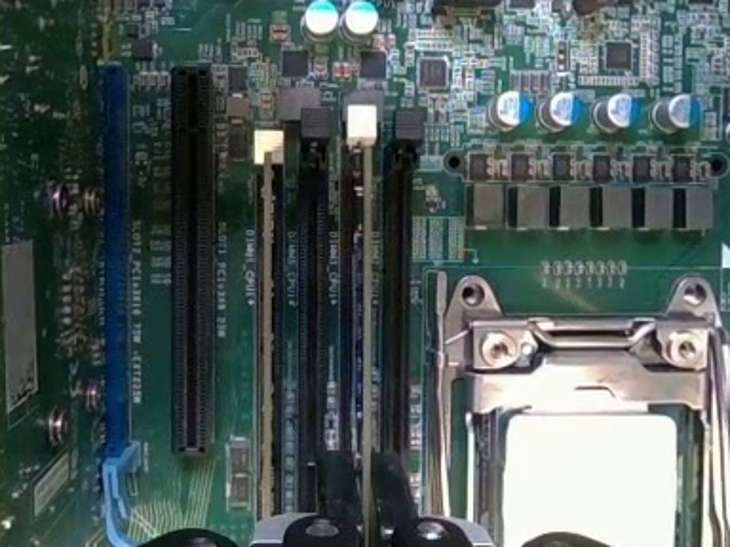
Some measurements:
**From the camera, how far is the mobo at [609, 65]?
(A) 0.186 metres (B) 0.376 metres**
A

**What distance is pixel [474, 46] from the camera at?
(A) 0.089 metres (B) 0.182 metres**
B

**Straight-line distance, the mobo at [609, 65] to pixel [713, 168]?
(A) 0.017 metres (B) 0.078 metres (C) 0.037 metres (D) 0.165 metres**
C

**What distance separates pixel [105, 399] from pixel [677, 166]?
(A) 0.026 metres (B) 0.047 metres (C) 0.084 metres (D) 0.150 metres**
D

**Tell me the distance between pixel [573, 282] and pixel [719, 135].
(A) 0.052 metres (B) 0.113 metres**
A

